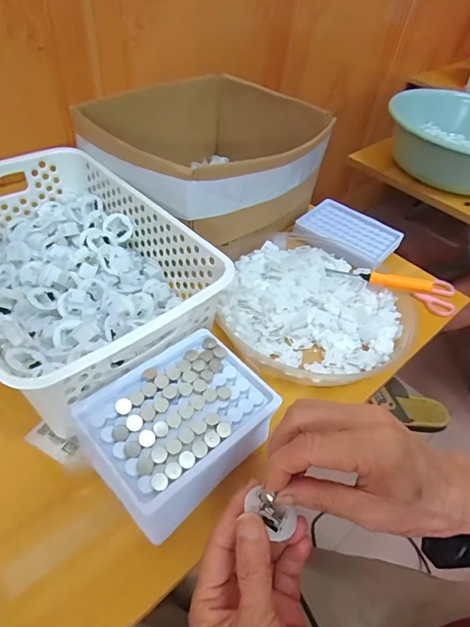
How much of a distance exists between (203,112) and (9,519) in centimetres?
58.3

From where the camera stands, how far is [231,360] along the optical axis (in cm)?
33.8

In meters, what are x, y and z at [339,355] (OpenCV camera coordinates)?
(0.114, 0.046, 0.442)

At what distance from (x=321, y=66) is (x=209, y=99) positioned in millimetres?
642

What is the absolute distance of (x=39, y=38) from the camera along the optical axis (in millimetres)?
541

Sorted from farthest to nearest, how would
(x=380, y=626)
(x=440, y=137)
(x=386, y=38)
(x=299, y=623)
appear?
(x=386, y=38)
(x=440, y=137)
(x=380, y=626)
(x=299, y=623)

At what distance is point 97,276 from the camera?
16.71 inches

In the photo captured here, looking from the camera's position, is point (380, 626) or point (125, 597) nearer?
point (125, 597)

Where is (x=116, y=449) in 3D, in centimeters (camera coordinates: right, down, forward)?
(-8.3, 9.5, 27.7)

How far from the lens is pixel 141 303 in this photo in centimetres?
40.2

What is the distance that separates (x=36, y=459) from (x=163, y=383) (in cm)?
13.3

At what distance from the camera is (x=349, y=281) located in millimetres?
511

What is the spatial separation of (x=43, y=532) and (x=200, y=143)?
1.883 feet

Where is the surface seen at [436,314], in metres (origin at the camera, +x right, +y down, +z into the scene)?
(0.256, 0.001, 0.518)

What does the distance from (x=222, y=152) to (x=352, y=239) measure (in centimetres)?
26.6

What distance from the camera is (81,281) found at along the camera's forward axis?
417 mm

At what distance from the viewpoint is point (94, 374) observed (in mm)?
305

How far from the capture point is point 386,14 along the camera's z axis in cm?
108.0

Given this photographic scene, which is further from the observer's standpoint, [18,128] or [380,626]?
[18,128]

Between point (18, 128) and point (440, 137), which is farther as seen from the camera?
point (440, 137)

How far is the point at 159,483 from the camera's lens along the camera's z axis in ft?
0.863

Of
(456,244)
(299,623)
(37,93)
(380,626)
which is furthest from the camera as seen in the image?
(456,244)

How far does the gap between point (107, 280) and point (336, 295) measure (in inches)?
10.38
